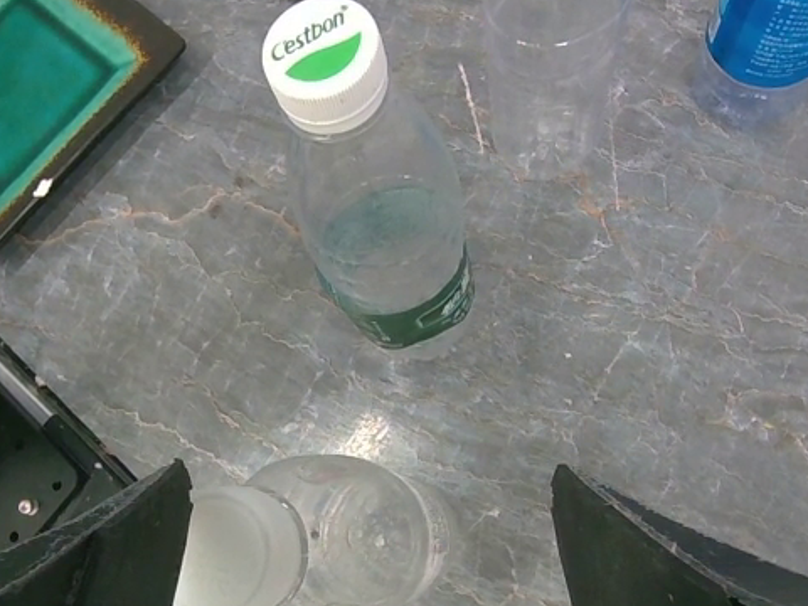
Looking through the camera, which side of the very short bottle at (324, 544) does the blue-labelled bottle at (773, 36) not sit on, left or right?
Options: right | left
Answer:
left
From the camera's view, to catch the blue-labelled bottle at (773, 36) before it topples sideways into the very short bottle at (324, 544), put the support on its left or right side?
Options: right | left
Answer:
left
A horizontal line sweeps up the photo from the bottom edge. Which of the very short bottle at (324, 544) or the white cap at (324, 53) does it touch first?
Options: the very short bottle | the white cap
Answer:
the very short bottle
In a NumPy image array indexed as img[row, col] with row 0 at the top, is the row index of the white cap at (324, 53) smaller than that of the very short bottle at (324, 544)?
Options: yes | no
Answer:
yes
